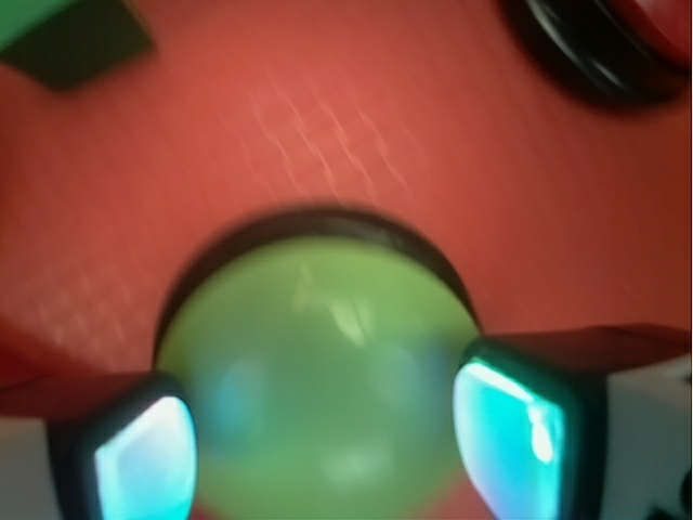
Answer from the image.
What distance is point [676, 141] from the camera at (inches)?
4.7 in
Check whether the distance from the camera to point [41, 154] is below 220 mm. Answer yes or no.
Yes
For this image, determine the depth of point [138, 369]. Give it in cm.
10.7 cm
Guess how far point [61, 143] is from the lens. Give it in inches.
3.9 in
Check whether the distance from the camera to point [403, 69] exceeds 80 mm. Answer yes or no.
Yes
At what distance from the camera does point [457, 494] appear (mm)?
122 mm
